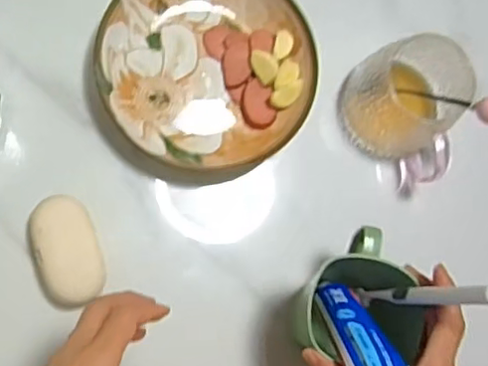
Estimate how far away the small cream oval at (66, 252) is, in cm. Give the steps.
Edge pixels: (48, 197), (82, 307)
Real size ≈ 10.1 cm
Size in the image = √((82 - 48)² + (307 - 197)²) = 115 px
Focal length ≈ 610 px
Depth = focal length · real size / size in the image = 610 · 10.1 / 115 = 53.6 cm
